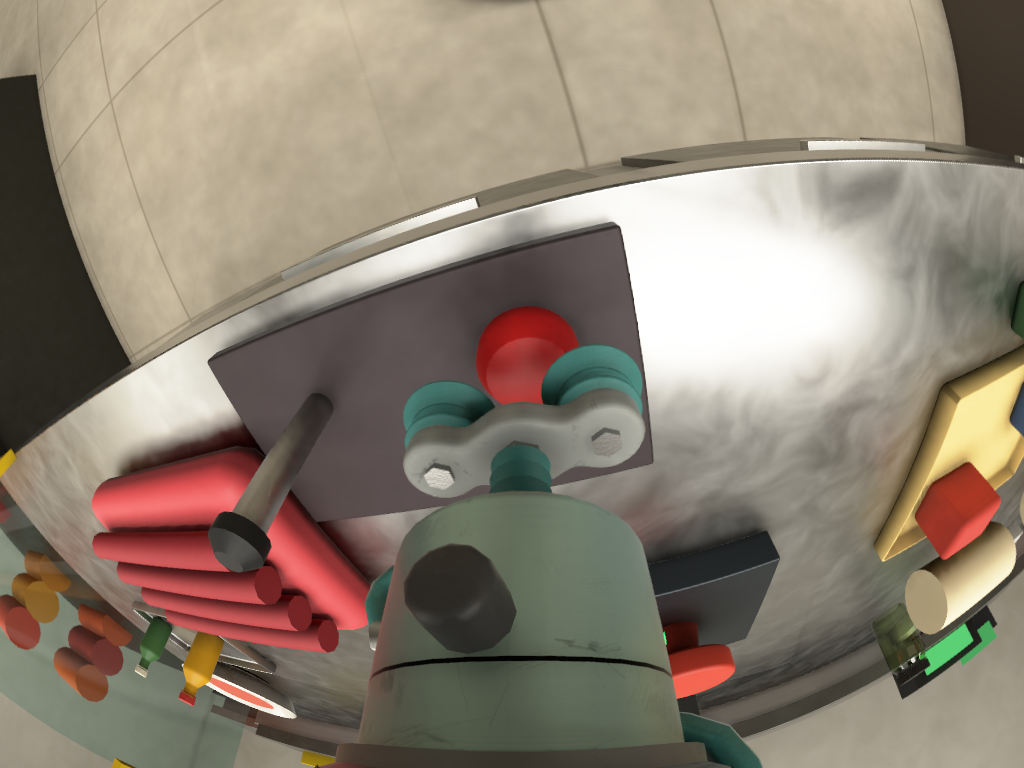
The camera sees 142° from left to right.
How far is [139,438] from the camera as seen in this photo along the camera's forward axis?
0.232 metres

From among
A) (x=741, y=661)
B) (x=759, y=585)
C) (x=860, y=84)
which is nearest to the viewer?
(x=759, y=585)

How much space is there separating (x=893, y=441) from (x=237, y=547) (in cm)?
41.4

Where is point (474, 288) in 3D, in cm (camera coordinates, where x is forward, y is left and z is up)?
(16.5, 1.5, 3.9)

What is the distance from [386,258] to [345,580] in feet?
0.739

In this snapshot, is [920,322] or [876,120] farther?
[876,120]

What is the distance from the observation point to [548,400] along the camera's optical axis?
5.11 inches

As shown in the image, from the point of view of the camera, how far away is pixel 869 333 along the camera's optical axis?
0.181 m

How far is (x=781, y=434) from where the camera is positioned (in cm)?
22.0

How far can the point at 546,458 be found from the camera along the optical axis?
107mm

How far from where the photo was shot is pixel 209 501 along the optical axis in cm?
19.2

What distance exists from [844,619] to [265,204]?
158.0 cm

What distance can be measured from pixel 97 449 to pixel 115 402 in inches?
3.96

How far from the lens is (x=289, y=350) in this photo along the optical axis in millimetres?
179

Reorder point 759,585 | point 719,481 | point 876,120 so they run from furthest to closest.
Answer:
1. point 876,120
2. point 759,585
3. point 719,481

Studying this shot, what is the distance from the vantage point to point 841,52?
634 mm

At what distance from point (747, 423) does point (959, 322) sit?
207mm

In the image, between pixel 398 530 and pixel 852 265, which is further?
pixel 398 530

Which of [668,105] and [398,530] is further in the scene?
[668,105]

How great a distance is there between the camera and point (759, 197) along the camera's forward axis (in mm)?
150

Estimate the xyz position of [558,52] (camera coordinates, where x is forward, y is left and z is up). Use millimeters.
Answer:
(752, -110, 786)

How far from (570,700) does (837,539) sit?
1.356 ft

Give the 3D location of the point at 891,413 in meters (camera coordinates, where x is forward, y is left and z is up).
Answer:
(0.212, -0.280, -0.022)
